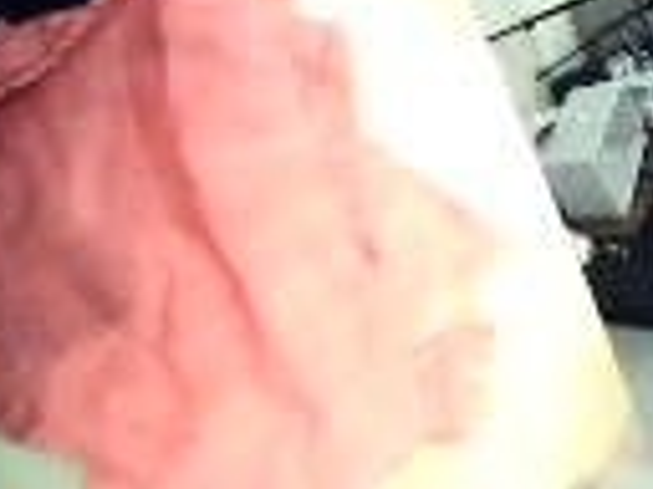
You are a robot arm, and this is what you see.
Q1. Along the camera's viewing axis, how much farther is the point at (614, 374) than the point at (385, 206)? Round it. Answer in a sentence.
A1. It's 14 cm farther away.

Q2. How far does the point at (471, 359) lie from the point of view of this shot? Round it. Tell me briefly.
A2. 24 cm from the camera.

Q3. Is the gap between the camera and the point at (446, 292) smaller than 55 cm?
A3. yes

Q4. How far is the point at (446, 292) from the point at (221, 384)? Round it. Tell me briefly.
A4. 15 cm

Q5. Is the point at (283, 17) nearer the camera than the point at (446, 257), or is it the reverse? Answer in a sentence.
A5. That would be the point at (283, 17).

